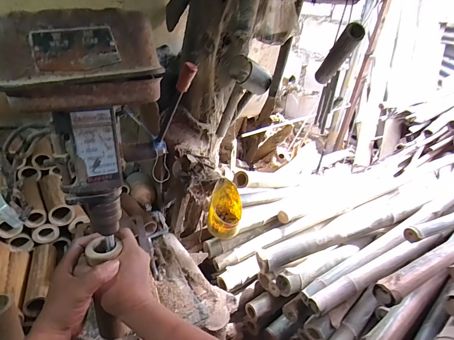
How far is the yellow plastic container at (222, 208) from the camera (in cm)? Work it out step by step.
Endpoints: (231, 181), (219, 238)
Physical span ≈ 16.2 cm
Span in pixels = √((231 − 219)² + (238 − 181)²) = 58 px
Focal length ≈ 290 px
Depth = focal length × physical span / span in pixels = 290 × 16.2 / 58 = 81.0 cm
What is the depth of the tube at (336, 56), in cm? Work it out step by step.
Endpoints: (361, 23), (316, 81)
Physical span ≈ 15.6 cm
Span in pixels = √((361 − 316)² + (81 − 23)²) = 73 px
Depth = focal length × physical span / span in pixels = 290 × 15.6 / 73 = 62.0 cm
